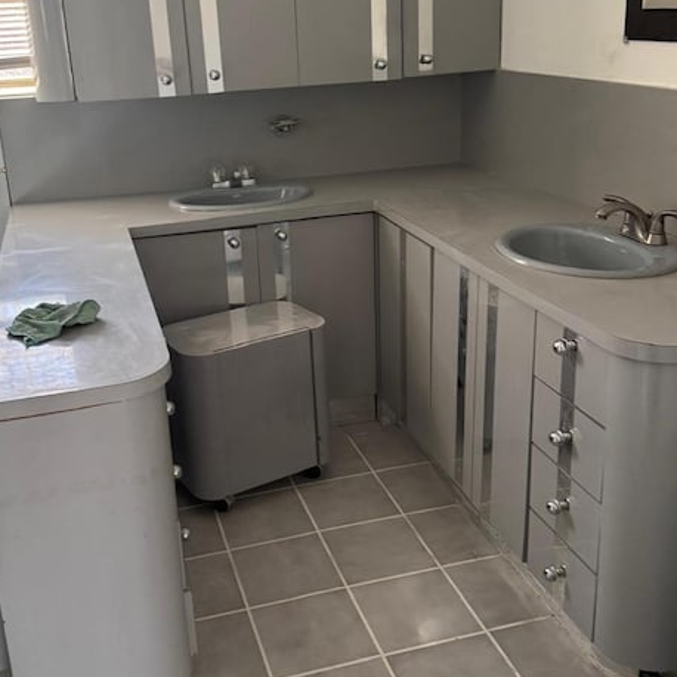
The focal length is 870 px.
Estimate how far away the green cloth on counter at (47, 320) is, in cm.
183.9
